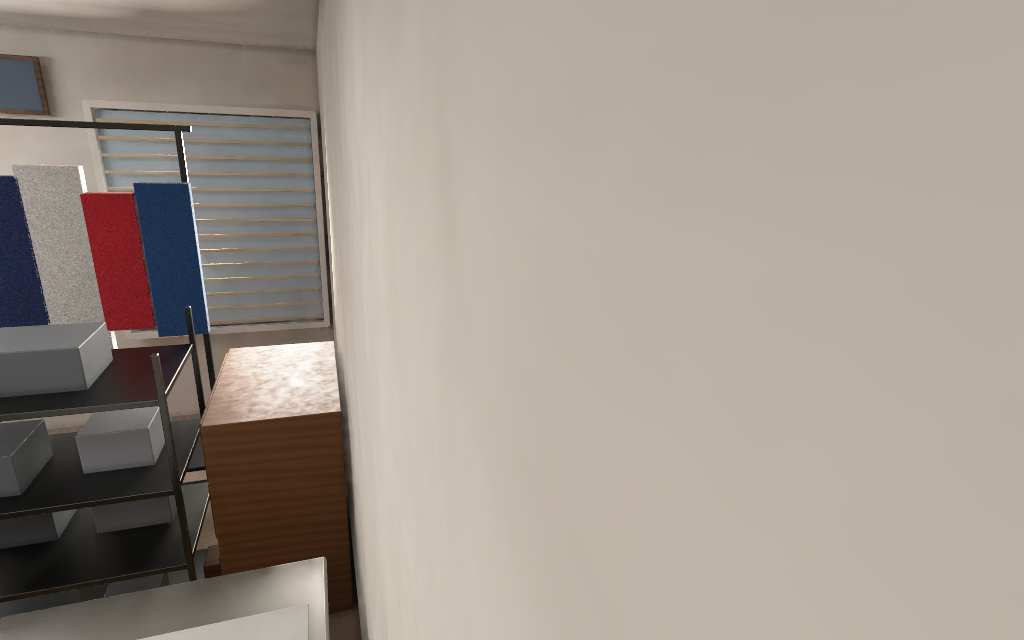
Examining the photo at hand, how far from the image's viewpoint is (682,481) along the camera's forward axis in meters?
0.118

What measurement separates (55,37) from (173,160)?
3.094 feet

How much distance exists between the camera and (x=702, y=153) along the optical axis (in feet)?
0.346

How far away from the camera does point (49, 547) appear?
243.8 centimetres

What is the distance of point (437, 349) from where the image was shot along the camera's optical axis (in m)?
0.370

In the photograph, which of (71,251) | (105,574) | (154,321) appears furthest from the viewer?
(154,321)

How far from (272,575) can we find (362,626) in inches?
23.42

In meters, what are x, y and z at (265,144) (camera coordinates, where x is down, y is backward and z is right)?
(-1.267, -4.049, -1.779)

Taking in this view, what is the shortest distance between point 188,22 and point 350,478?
8.775ft

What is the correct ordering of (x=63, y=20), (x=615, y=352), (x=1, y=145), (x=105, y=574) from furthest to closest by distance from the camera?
(x=1, y=145) → (x=63, y=20) → (x=105, y=574) → (x=615, y=352)

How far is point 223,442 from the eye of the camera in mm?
2329

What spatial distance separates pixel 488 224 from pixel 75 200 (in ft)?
10.640

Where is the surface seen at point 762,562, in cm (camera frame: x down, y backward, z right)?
(4.2, -9.7, 4.3)

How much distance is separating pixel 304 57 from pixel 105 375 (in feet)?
9.059

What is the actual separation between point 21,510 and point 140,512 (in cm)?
50.1

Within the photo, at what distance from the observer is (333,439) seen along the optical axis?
8.141 feet

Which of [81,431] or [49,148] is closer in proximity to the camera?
[81,431]

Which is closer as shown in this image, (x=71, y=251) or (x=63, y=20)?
(x=71, y=251)

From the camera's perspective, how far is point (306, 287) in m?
4.508

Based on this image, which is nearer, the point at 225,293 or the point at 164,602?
the point at 164,602

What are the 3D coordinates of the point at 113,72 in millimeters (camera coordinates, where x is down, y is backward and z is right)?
(-1650, -3741, -2657)

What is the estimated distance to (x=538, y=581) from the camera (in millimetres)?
209

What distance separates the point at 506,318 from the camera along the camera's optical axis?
0.740 ft
